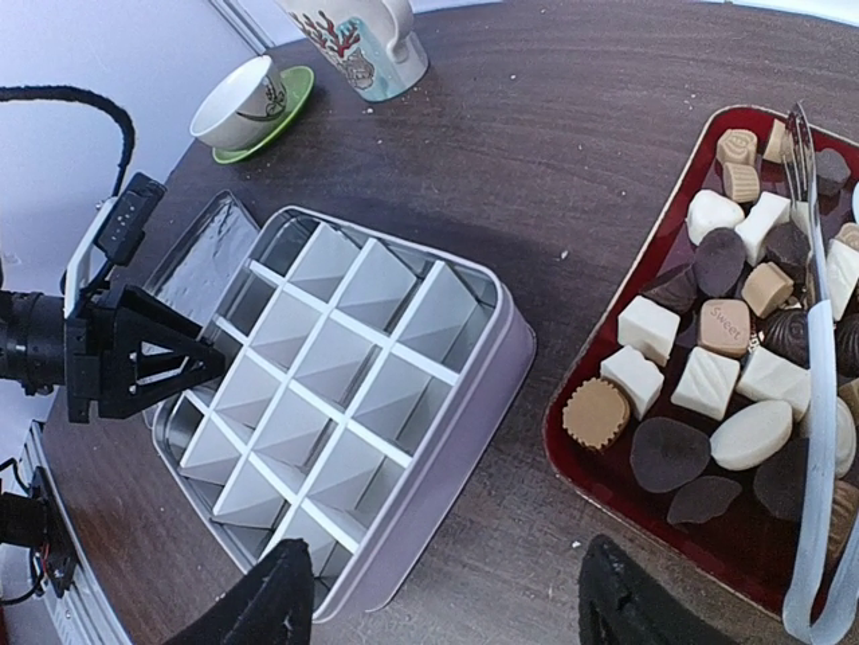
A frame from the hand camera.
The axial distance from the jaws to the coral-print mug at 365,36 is 32.4cm.
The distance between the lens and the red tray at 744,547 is 14.7cm.
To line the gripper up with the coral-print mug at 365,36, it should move 6.1cm left and 17.0cm up.
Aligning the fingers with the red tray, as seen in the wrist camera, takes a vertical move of 6.1cm down.
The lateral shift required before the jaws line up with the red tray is 13.0cm right.
